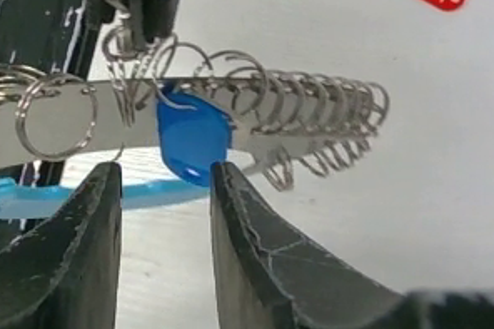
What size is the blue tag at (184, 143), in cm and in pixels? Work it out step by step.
Physical size ≈ 1.9 cm
Opposite edges: (172, 168), (205, 103)
Size in pixels = √((205 - 172)² + (168 - 103)²) = 73 px
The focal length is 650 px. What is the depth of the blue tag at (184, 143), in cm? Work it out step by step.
Depth = focal length × physical size / size in pixels = 650 × 1.9 / 73 = 16.9 cm
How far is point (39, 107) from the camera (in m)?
0.16
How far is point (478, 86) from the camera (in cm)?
39.4
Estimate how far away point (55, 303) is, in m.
0.07
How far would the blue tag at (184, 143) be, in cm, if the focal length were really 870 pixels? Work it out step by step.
Depth = focal length × physical size / size in pixels = 870 × 1.9 / 73 = 22.6 cm
